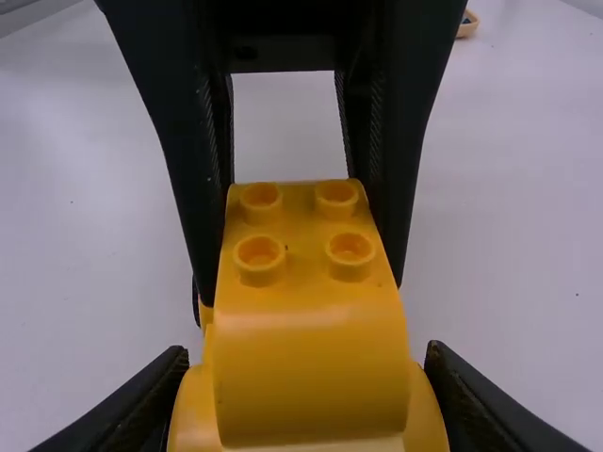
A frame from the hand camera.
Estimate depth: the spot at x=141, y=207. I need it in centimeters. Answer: 17.1 cm
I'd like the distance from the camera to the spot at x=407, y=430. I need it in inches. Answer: 2.8 in
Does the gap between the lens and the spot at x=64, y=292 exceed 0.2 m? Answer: No
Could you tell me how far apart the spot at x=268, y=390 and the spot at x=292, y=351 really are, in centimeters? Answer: 0.8 cm
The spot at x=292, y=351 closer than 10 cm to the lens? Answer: Yes
